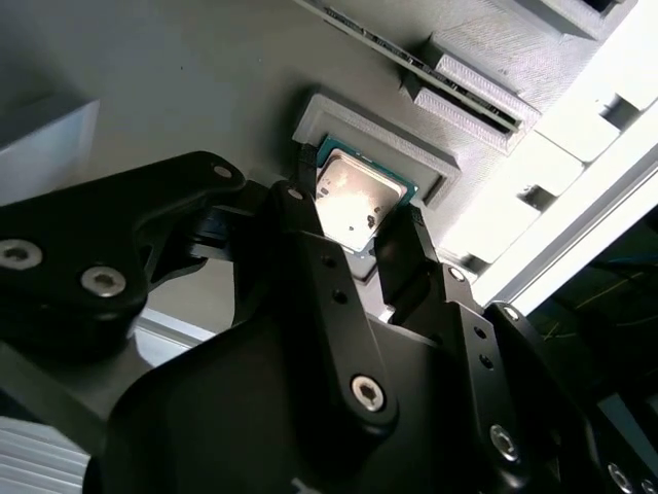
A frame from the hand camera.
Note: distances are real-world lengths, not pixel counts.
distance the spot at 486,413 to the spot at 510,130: 8.3 cm
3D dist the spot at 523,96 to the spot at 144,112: 13.3 cm
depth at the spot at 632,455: 8.8 cm
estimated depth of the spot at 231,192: 10.8 cm
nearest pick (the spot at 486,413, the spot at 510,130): the spot at 486,413
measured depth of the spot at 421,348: 9.2 cm
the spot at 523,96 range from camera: 13.7 cm
